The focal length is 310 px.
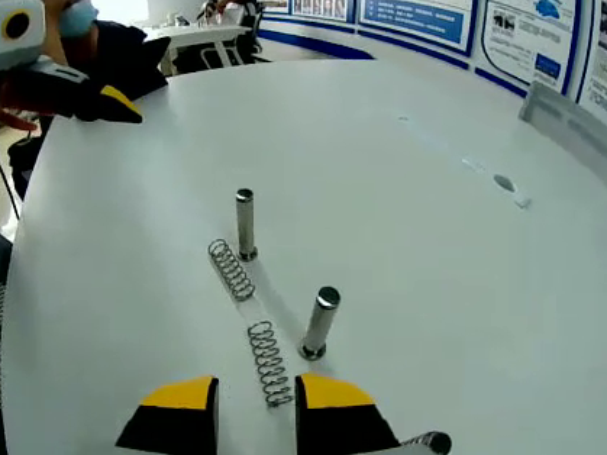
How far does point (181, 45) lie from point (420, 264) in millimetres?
2130

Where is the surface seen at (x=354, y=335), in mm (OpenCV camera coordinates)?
(34, 69, 189)

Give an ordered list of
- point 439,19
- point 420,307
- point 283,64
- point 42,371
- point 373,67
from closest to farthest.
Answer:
point 42,371 → point 420,307 → point 283,64 → point 373,67 → point 439,19

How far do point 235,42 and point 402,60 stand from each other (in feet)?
4.593

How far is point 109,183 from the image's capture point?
0.290 m

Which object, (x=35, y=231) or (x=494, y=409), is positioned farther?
(x=35, y=231)

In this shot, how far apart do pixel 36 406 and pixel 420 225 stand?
1.128 feet

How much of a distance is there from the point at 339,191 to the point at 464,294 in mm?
157

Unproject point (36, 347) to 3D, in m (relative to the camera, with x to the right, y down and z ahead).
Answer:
(-0.182, 0.085, 0.140)

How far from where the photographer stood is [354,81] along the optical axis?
0.673 metres

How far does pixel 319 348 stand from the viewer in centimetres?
17.0

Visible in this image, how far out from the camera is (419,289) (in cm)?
22.3

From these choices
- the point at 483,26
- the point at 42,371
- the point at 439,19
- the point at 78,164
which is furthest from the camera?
the point at 439,19

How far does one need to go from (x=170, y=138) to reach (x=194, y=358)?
12.46 inches

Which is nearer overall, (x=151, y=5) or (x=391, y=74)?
(x=391, y=74)

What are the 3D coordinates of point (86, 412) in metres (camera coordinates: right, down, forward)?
(-0.122, 0.109, 0.120)

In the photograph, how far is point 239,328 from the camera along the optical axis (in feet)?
0.602

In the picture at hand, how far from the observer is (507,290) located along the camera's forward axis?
0.751 feet

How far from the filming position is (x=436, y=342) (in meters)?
0.188

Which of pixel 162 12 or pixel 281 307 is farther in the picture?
pixel 162 12

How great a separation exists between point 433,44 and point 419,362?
2.494 meters

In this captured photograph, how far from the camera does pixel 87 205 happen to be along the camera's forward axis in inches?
10.19

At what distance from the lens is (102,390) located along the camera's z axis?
0.134m
